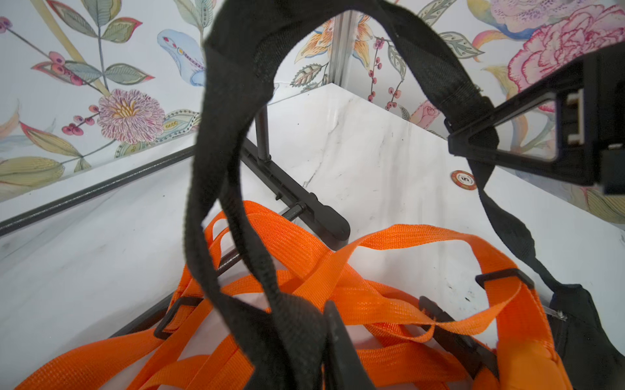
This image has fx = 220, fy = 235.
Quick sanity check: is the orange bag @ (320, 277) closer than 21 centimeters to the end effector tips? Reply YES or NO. YES.
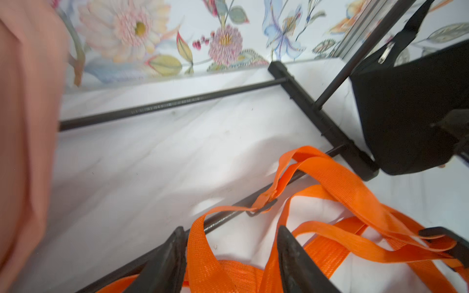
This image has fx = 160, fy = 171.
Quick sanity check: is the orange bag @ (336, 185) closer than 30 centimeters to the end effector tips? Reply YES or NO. YES.
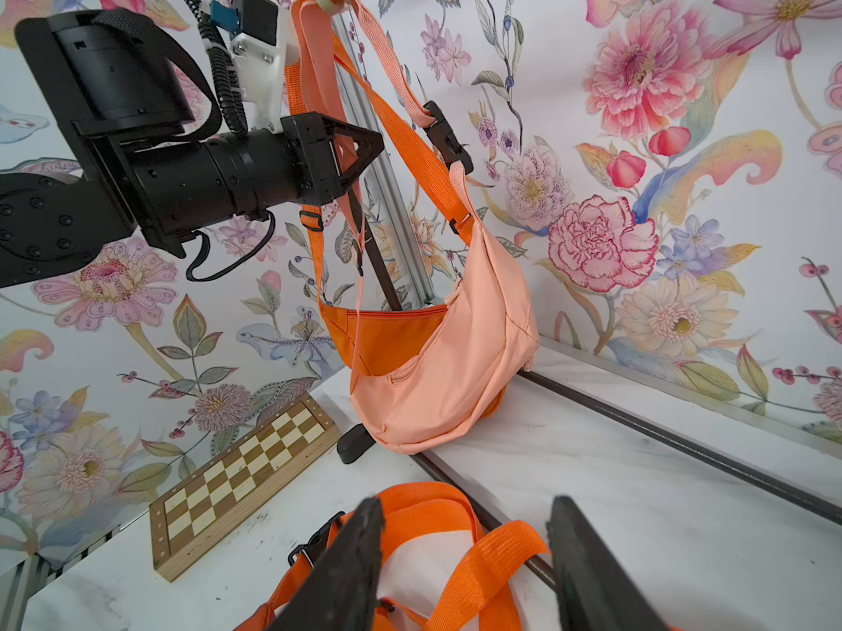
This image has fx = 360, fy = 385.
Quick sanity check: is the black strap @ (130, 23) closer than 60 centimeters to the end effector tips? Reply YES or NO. YES.
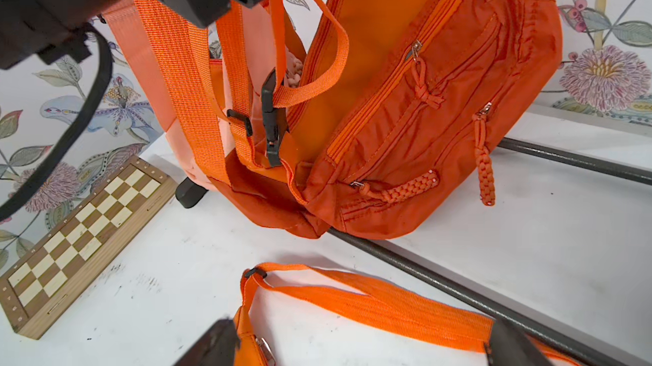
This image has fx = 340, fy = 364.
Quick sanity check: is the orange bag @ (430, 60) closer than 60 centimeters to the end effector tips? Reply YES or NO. YES.
